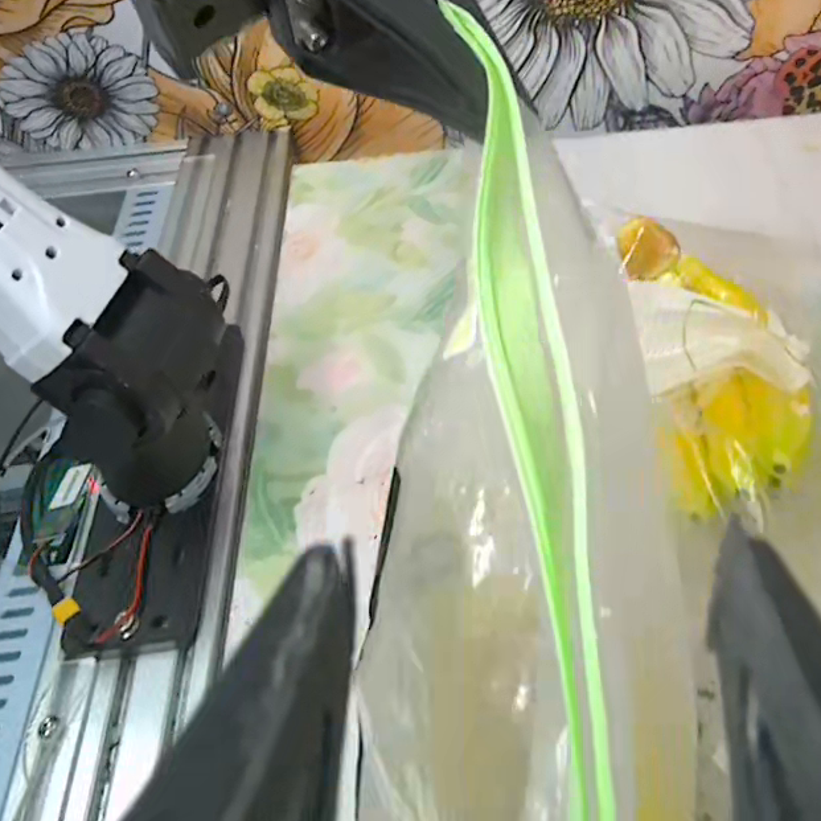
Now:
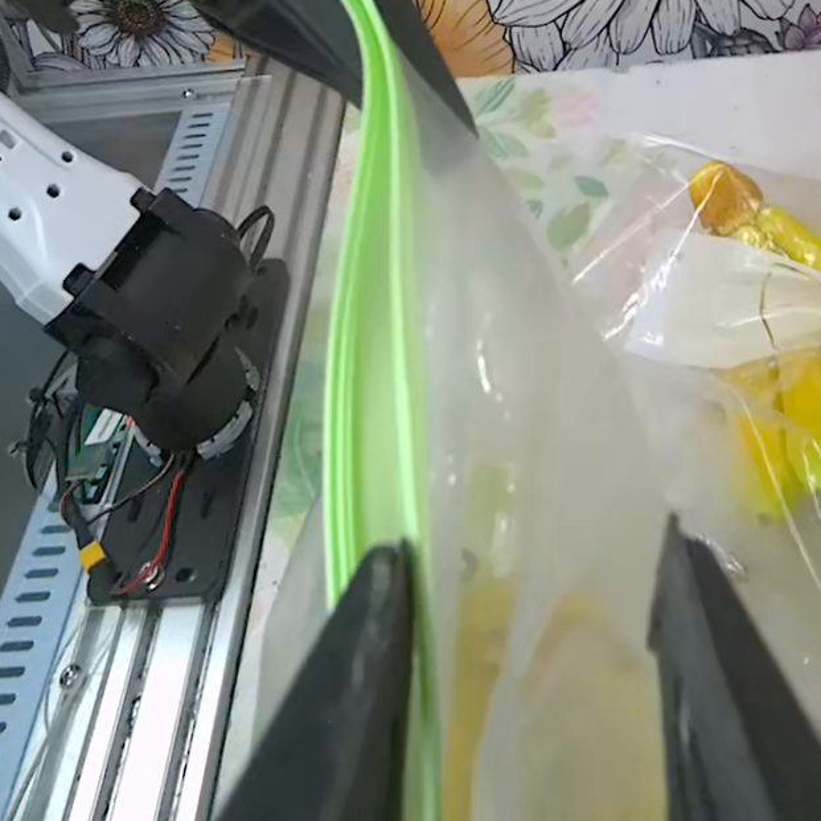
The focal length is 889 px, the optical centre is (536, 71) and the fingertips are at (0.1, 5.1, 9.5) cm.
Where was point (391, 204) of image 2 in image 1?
[526, 220]
